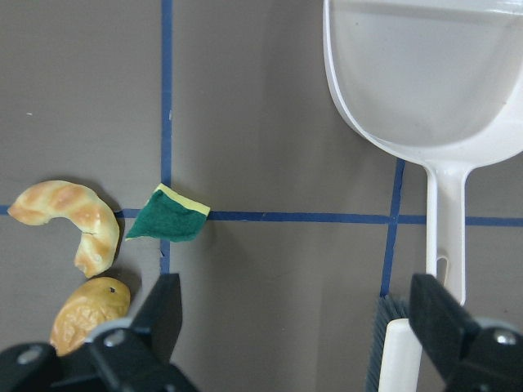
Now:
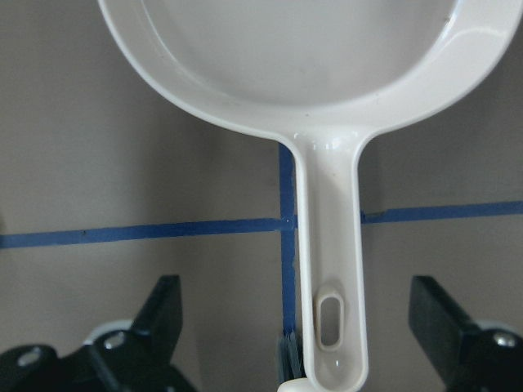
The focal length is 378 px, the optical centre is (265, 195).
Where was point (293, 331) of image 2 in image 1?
[387, 294]
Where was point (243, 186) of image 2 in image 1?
[369, 193]
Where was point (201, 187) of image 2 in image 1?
[343, 191]
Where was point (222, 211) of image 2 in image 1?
[354, 208]
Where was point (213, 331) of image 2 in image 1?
[337, 287]
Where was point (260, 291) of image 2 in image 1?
[370, 263]
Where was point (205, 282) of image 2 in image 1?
[336, 254]
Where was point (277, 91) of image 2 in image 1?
[399, 135]
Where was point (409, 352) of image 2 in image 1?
hidden
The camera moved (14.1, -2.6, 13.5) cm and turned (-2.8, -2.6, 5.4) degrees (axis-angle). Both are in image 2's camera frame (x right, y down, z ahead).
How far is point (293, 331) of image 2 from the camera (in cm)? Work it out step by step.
Same point in image 1: (387, 294)
Lens distortion: small
With the camera's turn undone = (387, 294) rotated by (2.8, 2.6, -5.4) degrees = (413, 263)
Shift in x = 413 - 293 = 120 px
Pixels from centre = 413 - 265 = 148 px
Depth = (focal length * move right - pixels from centre * move ahead) / shift = (378 * 14.1 - 148 * 13.5) / 120 = (5329.8 - 1998) / 120 = 3331.8 / 120 = 27.8 cm
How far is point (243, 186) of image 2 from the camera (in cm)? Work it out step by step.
Same point in image 1: (369, 193)
Lens distortion: small
With the camera's turn undone = (369, 193) rotated by (2.8, 2.6, -5.4) degrees = (386, 164)
Shift in x = 386 - 243 = 143 px
Pixels from centre = 386 - 265 = 121 px
Depth = (focal length * move right - pixels from centre * move ahead) / shift = (378 * 14.1 - 121 * 13.5) / 143 = (5329.8 - 1633.5) / 143 = 3696.3 / 143 = 25.8 cm
